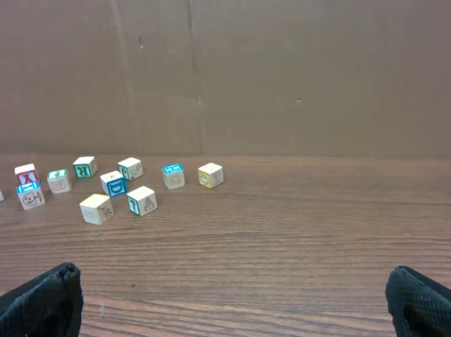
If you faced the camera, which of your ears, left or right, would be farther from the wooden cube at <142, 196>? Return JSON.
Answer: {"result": "left"}
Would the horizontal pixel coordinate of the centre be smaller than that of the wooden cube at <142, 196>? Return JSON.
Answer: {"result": "no"}
